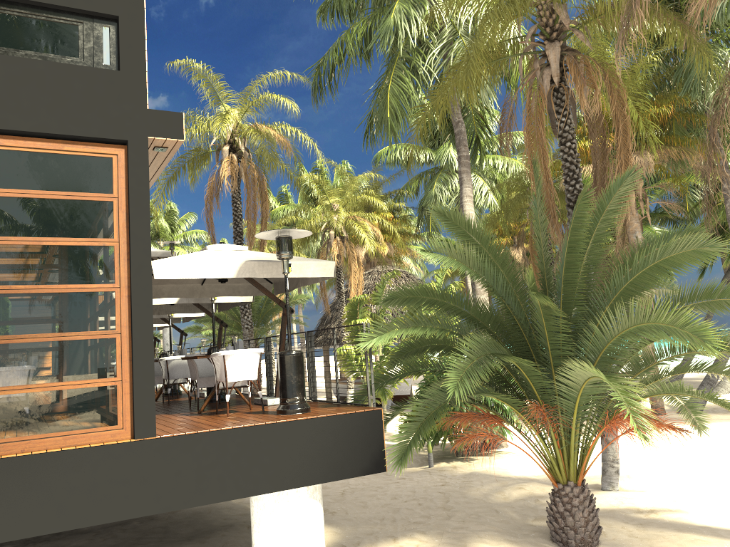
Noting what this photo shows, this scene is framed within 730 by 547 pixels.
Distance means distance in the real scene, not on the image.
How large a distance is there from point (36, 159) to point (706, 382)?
2027 centimetres

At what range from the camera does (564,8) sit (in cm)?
1018

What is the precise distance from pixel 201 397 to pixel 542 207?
723cm

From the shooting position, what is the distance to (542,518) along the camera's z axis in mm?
8777

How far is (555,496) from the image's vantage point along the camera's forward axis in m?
7.84

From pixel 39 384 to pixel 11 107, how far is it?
8.46 ft

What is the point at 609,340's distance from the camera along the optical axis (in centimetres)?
703

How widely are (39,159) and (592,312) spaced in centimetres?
629

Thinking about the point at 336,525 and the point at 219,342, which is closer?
the point at 336,525

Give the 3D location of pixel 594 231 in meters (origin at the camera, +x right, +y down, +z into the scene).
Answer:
(2.90, -0.38, 8.00)

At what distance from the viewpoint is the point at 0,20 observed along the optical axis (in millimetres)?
6046

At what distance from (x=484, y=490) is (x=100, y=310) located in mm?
7011

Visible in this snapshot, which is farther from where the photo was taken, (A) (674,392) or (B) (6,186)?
(A) (674,392)

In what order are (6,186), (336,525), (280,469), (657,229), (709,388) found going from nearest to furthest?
(6,186), (280,469), (336,525), (709,388), (657,229)

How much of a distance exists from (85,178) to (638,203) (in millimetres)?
30948

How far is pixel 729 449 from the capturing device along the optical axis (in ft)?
44.7

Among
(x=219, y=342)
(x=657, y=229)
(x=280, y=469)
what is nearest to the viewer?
(x=280, y=469)

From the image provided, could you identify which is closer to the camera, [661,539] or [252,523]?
[252,523]

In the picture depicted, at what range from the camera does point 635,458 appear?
1317 cm

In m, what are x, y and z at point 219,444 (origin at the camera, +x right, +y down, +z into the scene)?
(-1.45, 1.84, 6.33)

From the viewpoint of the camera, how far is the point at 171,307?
13.0 meters

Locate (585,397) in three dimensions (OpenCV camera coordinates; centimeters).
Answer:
(252, 156, 723)

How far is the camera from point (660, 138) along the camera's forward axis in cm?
2010
